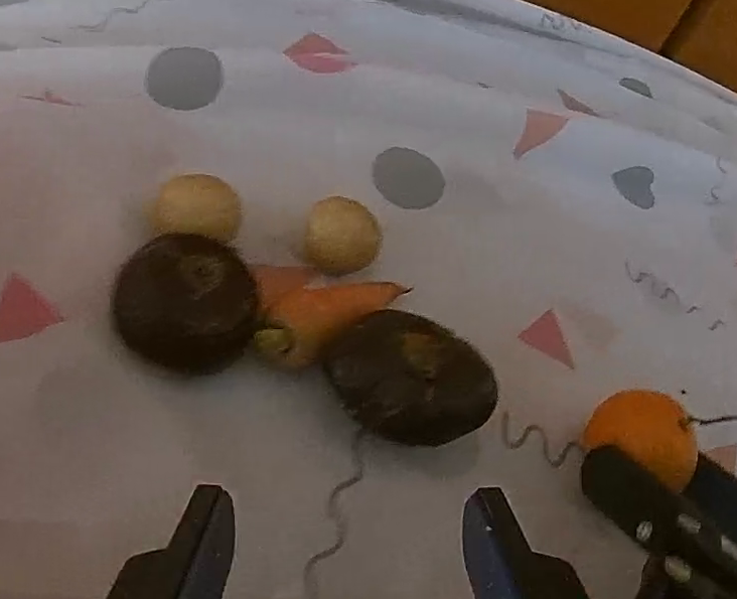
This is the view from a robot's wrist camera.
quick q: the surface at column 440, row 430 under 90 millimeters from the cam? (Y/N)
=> N
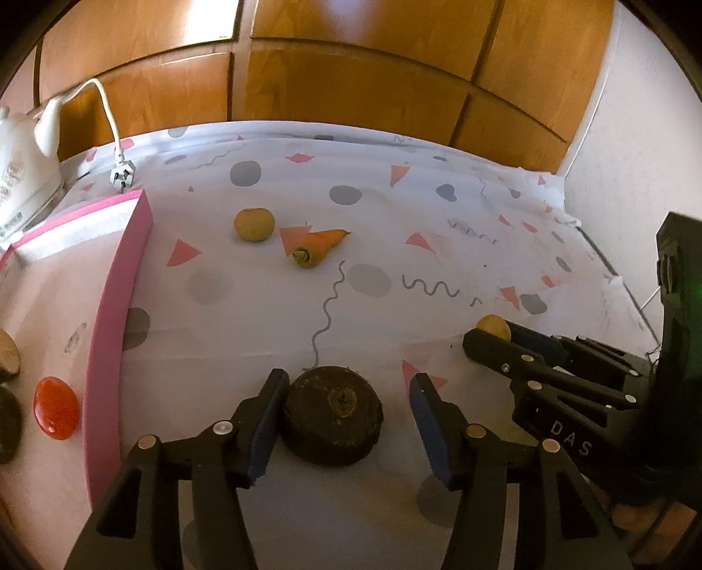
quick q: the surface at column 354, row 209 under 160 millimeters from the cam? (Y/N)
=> N
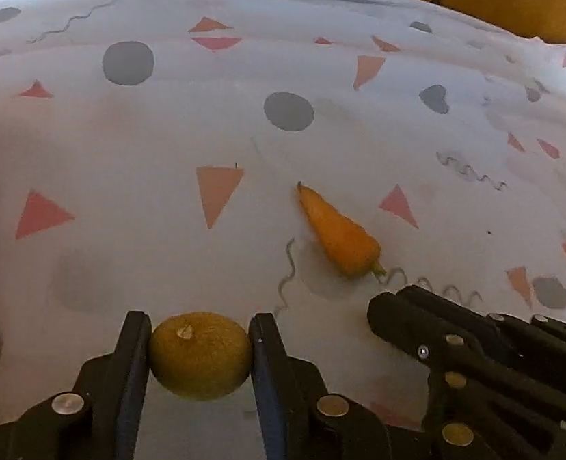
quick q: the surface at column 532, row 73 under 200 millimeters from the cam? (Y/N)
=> N
